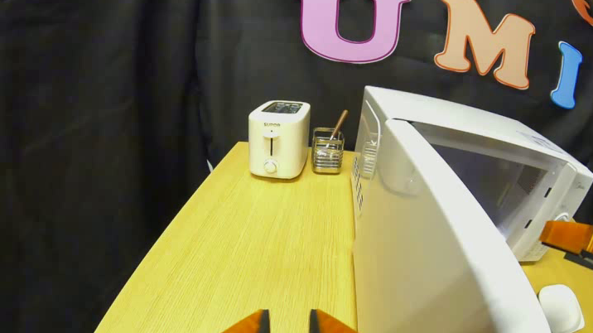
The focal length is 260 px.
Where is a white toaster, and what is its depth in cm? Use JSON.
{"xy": [277, 142], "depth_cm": 55.5}
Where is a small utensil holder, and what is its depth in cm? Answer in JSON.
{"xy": [325, 144], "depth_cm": 64.6}
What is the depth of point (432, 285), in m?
0.134
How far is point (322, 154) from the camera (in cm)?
64.7
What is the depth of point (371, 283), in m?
0.275
